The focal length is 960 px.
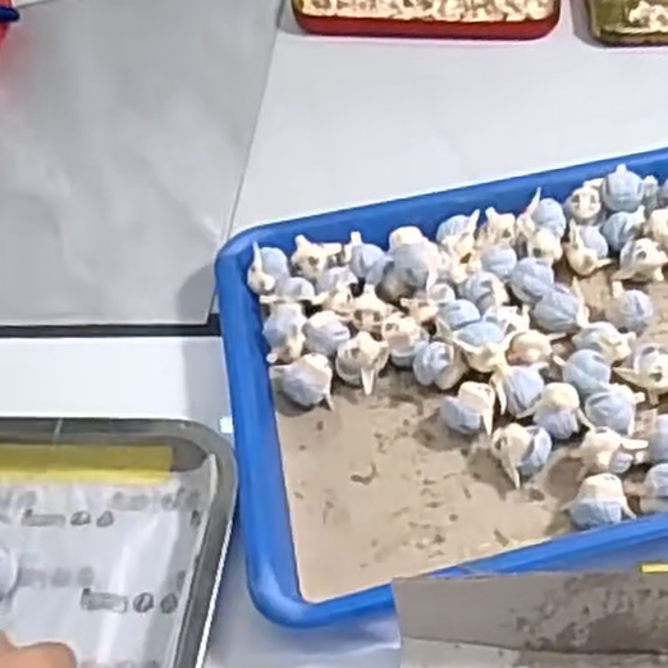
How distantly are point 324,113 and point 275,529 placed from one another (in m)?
0.322

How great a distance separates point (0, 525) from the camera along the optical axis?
19.12 inches

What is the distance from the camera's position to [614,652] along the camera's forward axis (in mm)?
395

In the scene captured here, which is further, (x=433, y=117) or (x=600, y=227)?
(x=433, y=117)

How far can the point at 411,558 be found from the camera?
0.439 m

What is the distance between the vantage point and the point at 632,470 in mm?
440

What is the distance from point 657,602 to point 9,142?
1.684 feet

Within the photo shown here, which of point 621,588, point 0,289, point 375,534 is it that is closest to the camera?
point 621,588

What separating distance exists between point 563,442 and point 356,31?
382 mm

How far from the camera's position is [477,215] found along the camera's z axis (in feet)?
1.772

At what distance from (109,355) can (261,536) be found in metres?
0.172

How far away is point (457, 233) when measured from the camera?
0.539 meters

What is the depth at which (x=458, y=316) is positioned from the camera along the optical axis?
1.625 feet

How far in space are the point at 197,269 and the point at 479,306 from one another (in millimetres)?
174

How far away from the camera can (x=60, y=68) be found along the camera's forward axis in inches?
27.75

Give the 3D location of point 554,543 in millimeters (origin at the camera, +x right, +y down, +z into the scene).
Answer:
(98, 93, 411)

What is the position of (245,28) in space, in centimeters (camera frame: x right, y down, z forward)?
(-6.0, -21.9, 72.5)

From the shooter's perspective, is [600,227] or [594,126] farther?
[594,126]

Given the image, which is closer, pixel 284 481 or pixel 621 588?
pixel 621 588

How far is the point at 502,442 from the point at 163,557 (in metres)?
0.168

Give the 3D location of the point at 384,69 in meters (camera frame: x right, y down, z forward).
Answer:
(0.038, -0.183, 0.683)

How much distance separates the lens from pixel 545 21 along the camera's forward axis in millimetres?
684

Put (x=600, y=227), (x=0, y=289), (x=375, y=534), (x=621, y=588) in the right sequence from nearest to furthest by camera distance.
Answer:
(x=621, y=588)
(x=375, y=534)
(x=600, y=227)
(x=0, y=289)
